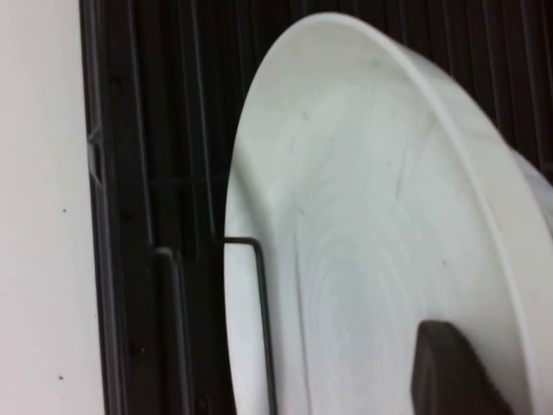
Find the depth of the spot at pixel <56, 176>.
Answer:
Around 26.0 cm.
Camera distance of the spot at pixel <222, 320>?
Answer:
Around 25.5 cm.
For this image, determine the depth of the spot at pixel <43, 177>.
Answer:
Around 25.8 cm.
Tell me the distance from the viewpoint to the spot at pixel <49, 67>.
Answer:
Around 26.2 cm.
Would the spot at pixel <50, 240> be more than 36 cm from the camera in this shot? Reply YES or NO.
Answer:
NO.
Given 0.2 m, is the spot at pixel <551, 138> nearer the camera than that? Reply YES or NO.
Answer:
NO.
